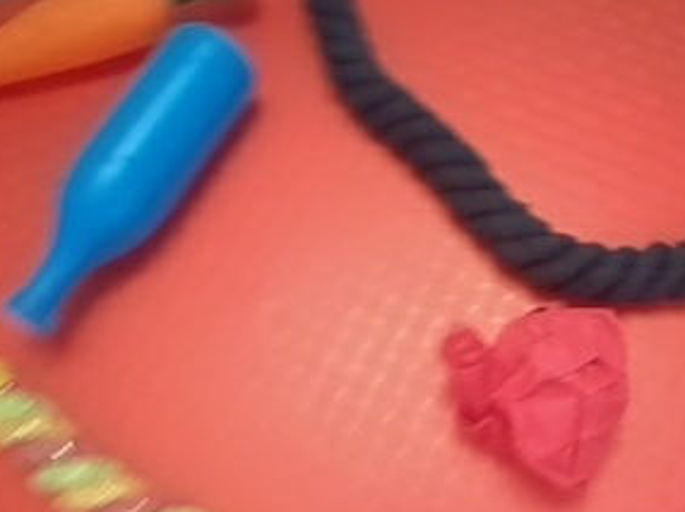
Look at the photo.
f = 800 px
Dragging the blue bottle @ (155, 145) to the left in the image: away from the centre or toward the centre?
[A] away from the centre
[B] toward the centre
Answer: [A]
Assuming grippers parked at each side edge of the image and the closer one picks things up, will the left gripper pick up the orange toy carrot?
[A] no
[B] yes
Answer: [B]
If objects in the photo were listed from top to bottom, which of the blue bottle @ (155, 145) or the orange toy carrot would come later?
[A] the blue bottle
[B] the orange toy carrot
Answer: [A]
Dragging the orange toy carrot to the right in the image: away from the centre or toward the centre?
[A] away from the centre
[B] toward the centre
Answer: [B]
